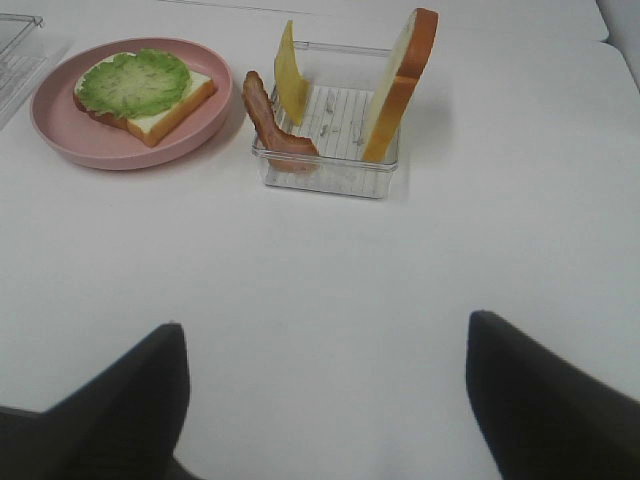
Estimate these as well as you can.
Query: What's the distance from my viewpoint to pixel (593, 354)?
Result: 378 mm
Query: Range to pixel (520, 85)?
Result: 597 mm
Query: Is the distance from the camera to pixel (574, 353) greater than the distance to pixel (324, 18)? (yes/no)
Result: no
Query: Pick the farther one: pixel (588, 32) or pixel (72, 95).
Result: pixel (588, 32)
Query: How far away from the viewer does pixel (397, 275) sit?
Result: 421 mm
